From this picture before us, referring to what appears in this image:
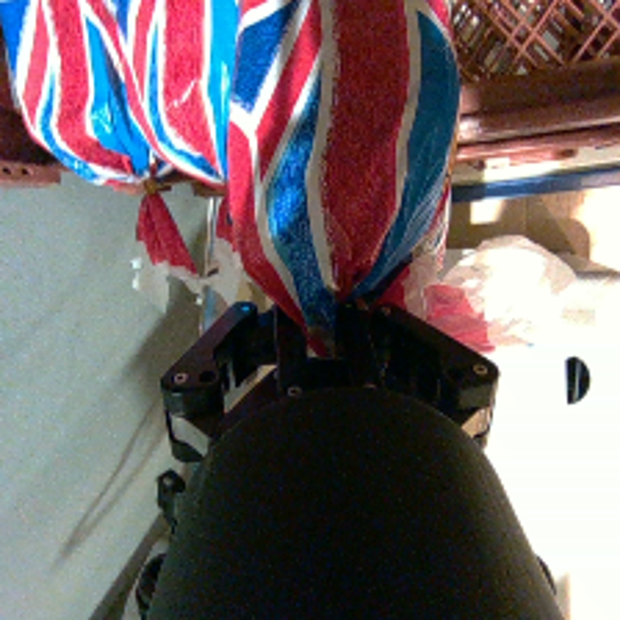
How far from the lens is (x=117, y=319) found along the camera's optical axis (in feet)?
1.730

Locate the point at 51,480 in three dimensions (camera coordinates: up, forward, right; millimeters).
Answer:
(-155, 446, -303)

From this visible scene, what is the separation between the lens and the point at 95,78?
24.7cm

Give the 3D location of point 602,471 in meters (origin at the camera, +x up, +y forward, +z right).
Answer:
(-0.168, 0.510, 0.403)

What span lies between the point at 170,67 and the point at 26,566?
1.502 feet

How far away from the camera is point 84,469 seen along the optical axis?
0.503m

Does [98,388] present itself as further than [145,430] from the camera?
No

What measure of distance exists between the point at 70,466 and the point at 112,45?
400 millimetres

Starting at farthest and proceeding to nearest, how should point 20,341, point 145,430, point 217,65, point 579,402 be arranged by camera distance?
point 145,430 > point 579,402 > point 20,341 > point 217,65

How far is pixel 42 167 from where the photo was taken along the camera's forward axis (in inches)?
11.31

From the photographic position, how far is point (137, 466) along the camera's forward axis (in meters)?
0.639

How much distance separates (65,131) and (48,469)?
328 millimetres

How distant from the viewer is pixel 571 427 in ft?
1.677

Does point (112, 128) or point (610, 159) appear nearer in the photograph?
point (112, 128)

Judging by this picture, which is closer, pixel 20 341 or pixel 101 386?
pixel 20 341

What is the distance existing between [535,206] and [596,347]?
0.232 m

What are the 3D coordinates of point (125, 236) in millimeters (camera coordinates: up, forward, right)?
(72, 509, -243)

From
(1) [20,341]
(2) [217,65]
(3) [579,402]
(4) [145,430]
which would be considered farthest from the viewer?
(4) [145,430]

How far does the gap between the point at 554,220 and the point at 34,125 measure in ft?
2.386

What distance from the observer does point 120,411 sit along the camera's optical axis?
0.567m

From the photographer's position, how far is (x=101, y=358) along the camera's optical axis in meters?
0.505

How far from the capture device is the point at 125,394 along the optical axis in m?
0.576

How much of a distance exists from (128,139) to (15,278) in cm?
19.3
